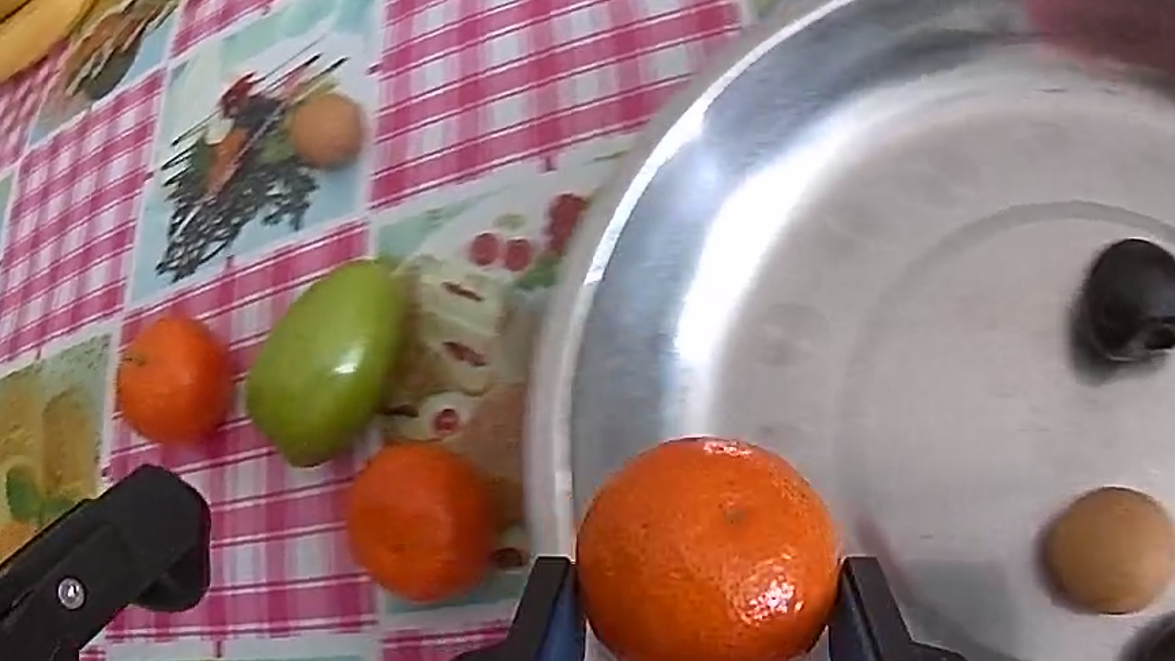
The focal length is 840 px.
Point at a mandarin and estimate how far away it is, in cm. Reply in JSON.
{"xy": [709, 566], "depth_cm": 10.5}
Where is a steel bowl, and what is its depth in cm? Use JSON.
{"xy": [975, 32], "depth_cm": 19.1}
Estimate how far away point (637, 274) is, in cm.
18.6
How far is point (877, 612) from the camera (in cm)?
10.3
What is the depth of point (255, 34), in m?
0.292
